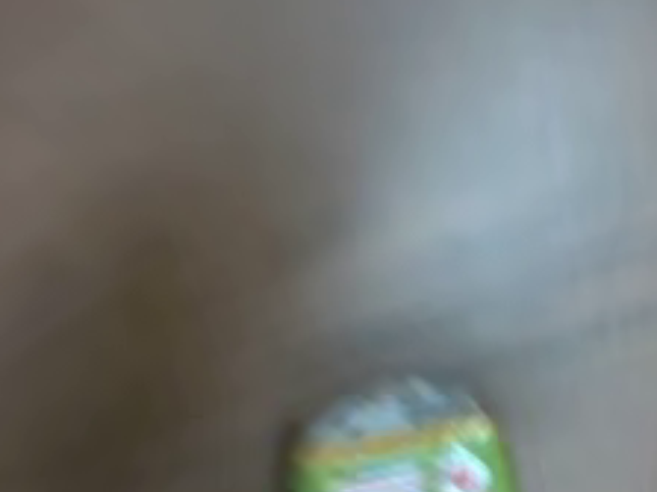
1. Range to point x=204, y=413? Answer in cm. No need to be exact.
31 cm.
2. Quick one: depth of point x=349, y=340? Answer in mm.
303 mm.
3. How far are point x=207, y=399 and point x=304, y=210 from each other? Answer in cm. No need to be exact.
6 cm.
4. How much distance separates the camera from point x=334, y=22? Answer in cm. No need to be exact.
30 cm.
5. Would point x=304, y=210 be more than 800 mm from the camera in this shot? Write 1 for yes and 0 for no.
0
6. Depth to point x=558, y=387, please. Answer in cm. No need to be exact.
30 cm.
